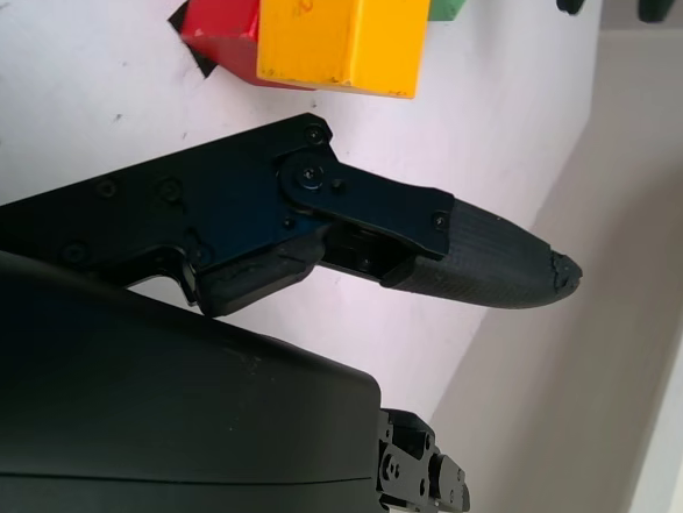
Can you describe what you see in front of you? Black mechanical fingers, apparently part of my own hand, stretch across a white surface. Some brightly coloured blocks sit at the top of the view. A plain, pale grey area runs along the right side.
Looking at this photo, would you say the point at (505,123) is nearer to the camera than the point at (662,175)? Yes.
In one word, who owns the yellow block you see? Unknown
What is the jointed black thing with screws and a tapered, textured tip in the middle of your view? A robotic finger
